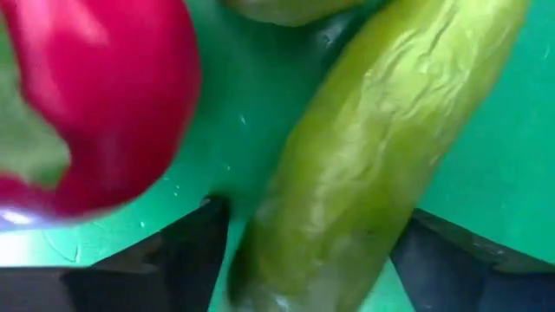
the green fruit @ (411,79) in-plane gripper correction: Right 1.8 centimetres; up 5.1 centimetres
